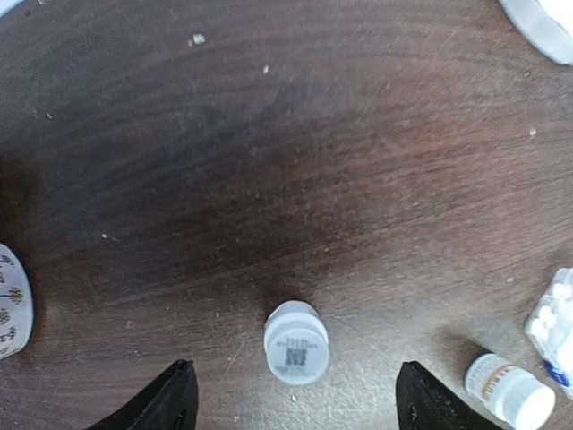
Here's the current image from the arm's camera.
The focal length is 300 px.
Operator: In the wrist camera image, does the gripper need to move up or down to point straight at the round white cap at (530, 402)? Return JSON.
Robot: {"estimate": "down"}
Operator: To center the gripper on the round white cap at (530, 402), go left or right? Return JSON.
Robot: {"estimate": "right"}
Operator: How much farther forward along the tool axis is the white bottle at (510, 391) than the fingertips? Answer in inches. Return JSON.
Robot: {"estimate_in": 0.4}
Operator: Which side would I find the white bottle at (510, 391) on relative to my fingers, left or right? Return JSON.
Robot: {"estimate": "right"}
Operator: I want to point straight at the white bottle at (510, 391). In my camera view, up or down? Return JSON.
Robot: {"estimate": "down"}
